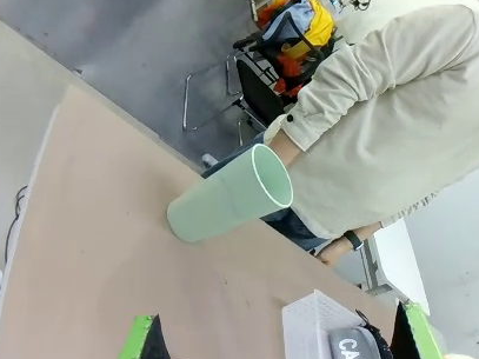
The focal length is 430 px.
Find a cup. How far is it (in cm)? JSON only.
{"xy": [228, 197], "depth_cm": 52.5}
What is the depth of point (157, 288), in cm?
51.0
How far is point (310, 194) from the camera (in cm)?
94.4
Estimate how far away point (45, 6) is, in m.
1.82
